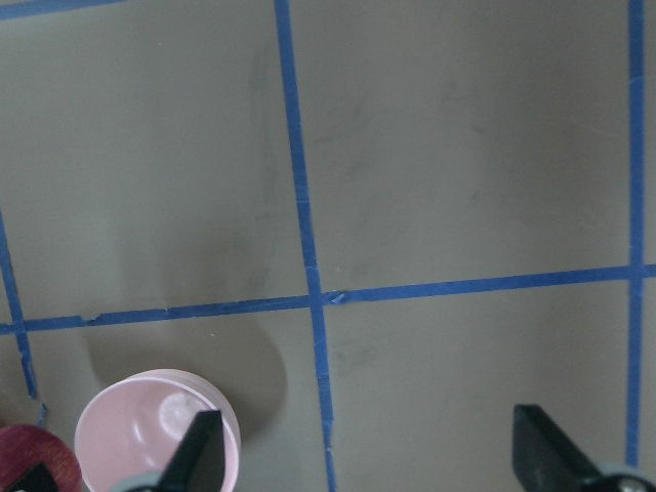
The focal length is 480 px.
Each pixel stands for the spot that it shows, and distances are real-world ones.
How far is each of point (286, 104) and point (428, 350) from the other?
0.210 metres

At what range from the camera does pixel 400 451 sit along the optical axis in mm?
379

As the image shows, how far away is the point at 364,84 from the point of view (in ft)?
1.083

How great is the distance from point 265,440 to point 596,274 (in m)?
0.283

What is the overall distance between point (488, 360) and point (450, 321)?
1.67 inches

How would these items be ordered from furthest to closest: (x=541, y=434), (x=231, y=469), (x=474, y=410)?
1. (x=474, y=410)
2. (x=231, y=469)
3. (x=541, y=434)

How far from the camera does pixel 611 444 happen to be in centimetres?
36.6

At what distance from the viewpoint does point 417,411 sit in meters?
0.372

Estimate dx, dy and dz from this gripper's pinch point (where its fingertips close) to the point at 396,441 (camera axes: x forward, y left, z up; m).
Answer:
(0.218, -0.041, -0.096)

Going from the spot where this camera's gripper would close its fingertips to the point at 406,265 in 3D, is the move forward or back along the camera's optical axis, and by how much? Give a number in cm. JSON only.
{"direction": "forward", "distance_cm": 19.1}

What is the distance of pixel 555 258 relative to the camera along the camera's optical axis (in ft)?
1.126

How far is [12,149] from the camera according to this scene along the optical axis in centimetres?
35.5

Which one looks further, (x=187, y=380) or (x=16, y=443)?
(x=187, y=380)

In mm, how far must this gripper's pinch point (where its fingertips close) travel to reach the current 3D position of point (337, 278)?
199

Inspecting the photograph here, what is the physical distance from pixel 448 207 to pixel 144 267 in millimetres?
233

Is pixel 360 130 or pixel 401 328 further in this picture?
pixel 401 328

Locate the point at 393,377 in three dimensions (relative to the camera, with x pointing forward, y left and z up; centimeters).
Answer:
(36.8, -4.9, -10.1)

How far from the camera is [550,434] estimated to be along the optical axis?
0.125 m

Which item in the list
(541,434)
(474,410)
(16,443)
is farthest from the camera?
(474,410)

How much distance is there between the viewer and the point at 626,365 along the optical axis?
354mm

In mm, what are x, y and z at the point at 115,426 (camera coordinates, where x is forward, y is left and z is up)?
(380, 171, -144)

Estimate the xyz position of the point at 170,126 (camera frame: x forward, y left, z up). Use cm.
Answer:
(34.4, 11.5, 8.8)

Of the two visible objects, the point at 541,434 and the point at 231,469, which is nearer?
the point at 541,434

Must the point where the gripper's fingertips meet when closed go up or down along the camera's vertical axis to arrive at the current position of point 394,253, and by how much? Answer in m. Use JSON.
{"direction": "up", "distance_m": 0.053}

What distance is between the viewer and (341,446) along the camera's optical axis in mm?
382

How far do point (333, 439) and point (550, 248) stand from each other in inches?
8.74

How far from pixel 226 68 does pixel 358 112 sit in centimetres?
9.8
